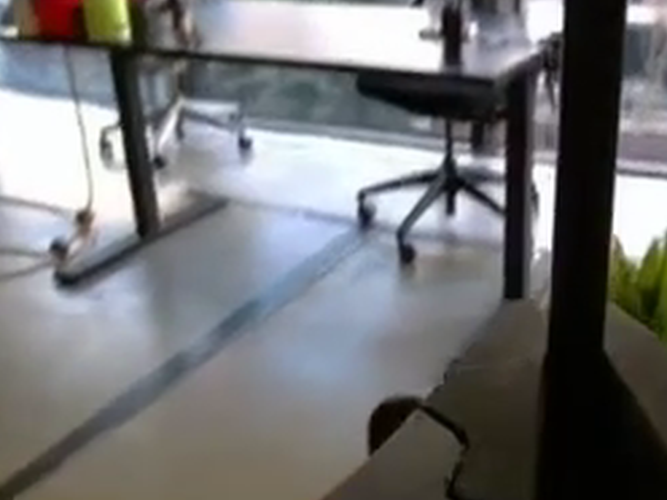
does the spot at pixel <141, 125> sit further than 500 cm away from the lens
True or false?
False.
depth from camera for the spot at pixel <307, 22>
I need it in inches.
101.4 in.
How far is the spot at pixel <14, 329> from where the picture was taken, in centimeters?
262.8 cm.
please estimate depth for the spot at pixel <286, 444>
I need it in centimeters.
203.8 cm.
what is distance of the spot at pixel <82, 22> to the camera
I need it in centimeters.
249.6 cm.
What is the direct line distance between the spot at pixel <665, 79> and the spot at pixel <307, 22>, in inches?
60.7 in.
